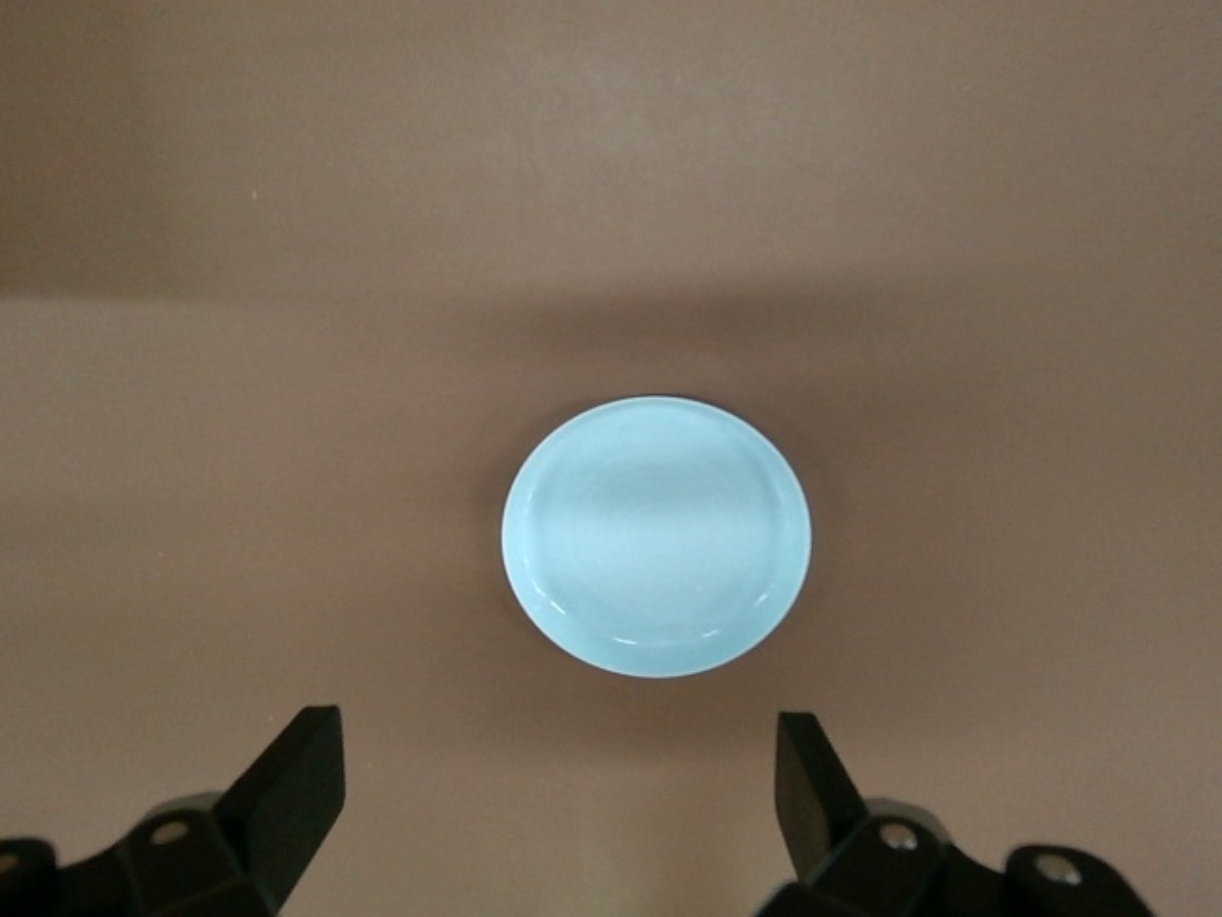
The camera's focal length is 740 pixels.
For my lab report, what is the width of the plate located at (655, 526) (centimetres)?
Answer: 18.4 centimetres.
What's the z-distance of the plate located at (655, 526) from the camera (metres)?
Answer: 0.459 metres.
